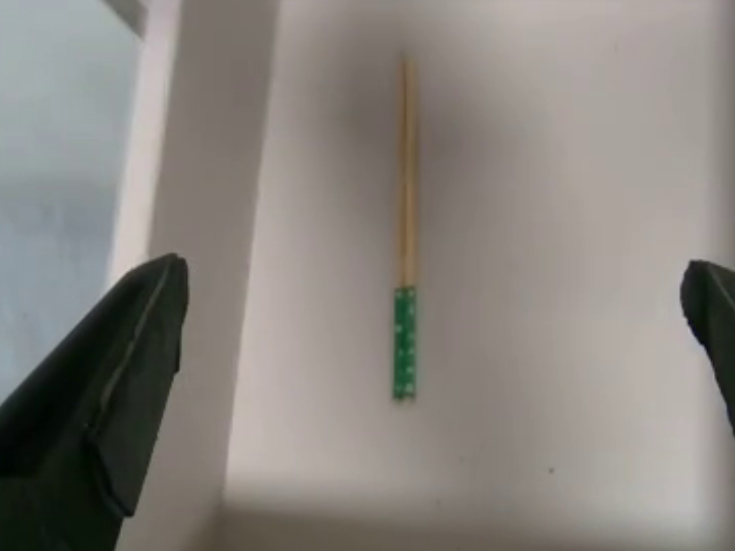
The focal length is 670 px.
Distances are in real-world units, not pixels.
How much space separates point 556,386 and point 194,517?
0.740 ft

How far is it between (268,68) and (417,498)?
0.292m

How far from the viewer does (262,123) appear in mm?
438

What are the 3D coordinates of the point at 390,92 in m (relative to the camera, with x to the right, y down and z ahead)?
(0.015, -0.118, 0.435)

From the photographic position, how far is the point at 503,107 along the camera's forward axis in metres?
0.418

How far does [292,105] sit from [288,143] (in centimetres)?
2.6

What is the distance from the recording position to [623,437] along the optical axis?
38.0 centimetres

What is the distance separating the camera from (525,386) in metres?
0.393

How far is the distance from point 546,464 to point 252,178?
0.829 feet

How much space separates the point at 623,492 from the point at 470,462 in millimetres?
90

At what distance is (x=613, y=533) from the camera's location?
377 mm

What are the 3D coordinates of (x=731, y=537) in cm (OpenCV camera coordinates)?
(20.6, 14.8, 36.2)

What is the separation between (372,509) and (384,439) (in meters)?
0.043

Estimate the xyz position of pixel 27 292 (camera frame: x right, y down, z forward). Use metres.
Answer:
(-0.427, 0.022, 0.850)

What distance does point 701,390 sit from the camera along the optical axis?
372mm

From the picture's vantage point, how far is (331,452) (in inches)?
16.20

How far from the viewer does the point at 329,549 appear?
40.9 cm

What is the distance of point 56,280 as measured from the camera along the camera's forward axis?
0.844 m
